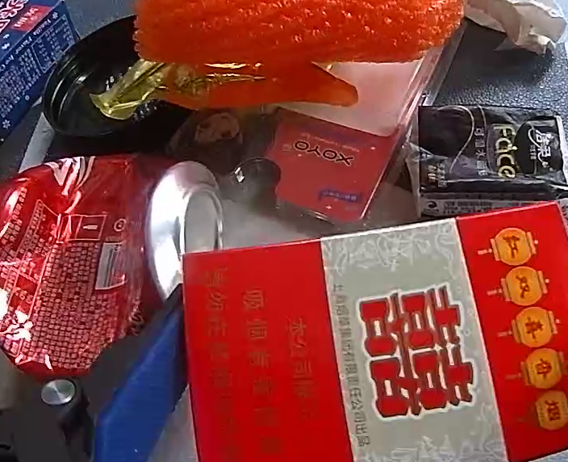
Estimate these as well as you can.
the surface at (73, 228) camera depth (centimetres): 18.2
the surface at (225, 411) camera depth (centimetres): 9.9
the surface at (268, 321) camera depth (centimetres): 10.3
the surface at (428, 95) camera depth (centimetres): 22.8
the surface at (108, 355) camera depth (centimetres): 9.4
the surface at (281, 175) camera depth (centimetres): 21.0
